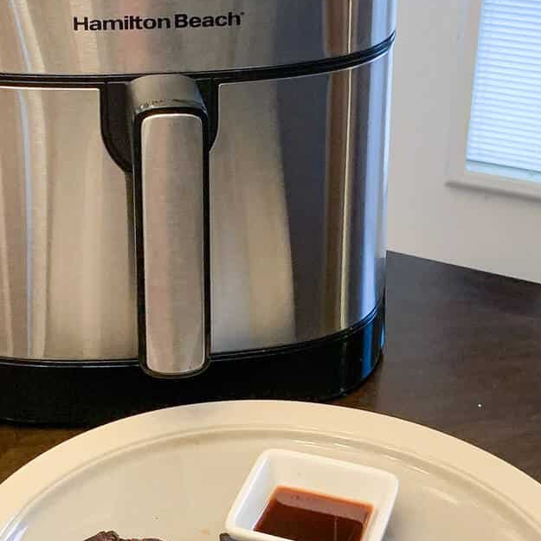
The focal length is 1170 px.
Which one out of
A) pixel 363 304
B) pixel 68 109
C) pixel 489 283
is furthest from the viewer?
pixel 489 283

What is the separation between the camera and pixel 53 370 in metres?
0.72

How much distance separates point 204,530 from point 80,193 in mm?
203

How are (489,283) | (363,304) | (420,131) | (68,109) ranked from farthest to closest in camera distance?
(420,131), (489,283), (363,304), (68,109)

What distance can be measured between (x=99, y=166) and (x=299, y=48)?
0.13 metres

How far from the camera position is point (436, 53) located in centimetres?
198

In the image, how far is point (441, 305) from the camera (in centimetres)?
90

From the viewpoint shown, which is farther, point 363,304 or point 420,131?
point 420,131

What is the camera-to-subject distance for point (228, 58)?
660 mm

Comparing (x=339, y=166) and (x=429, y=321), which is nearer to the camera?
(x=339, y=166)

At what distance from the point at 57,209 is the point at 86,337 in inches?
3.3

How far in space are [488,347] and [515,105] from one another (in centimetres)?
122

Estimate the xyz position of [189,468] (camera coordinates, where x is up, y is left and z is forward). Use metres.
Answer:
(-0.12, 0.05, 0.68)

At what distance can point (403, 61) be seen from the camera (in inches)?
79.0

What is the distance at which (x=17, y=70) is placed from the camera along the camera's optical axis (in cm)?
64

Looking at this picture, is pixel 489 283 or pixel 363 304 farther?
pixel 489 283

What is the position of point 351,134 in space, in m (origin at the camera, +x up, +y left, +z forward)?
(0.08, -0.05, 0.72)

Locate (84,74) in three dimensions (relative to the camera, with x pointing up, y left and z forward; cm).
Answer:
(11, 10, 64)

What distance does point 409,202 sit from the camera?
2.11 metres

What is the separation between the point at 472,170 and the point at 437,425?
1.34 m

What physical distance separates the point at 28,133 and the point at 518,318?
1.33ft

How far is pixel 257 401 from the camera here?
0.72 meters

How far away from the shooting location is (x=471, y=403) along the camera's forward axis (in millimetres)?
772
